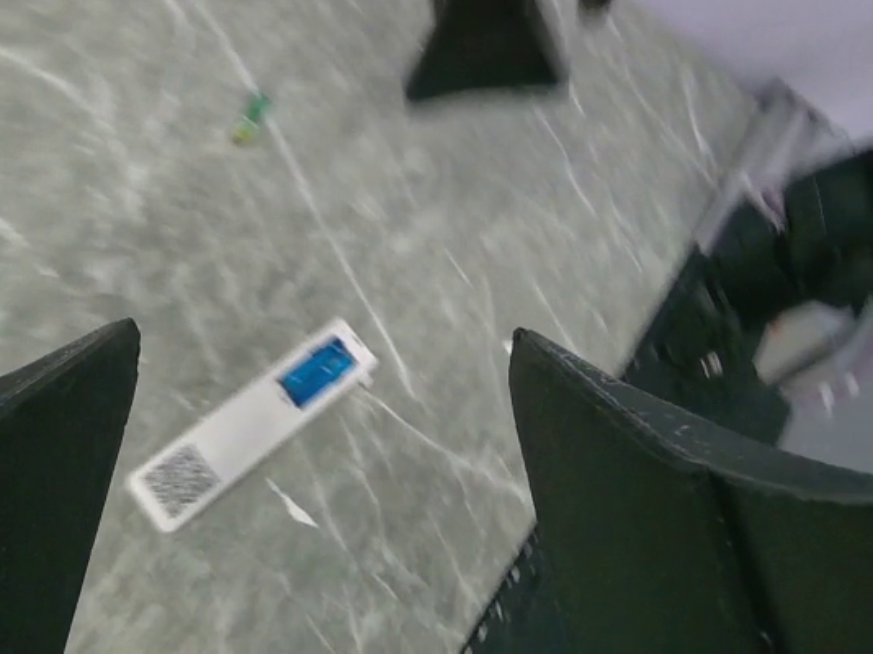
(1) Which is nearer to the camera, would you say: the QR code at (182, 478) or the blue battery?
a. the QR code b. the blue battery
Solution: a
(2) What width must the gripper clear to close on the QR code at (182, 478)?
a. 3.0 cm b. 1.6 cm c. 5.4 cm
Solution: a
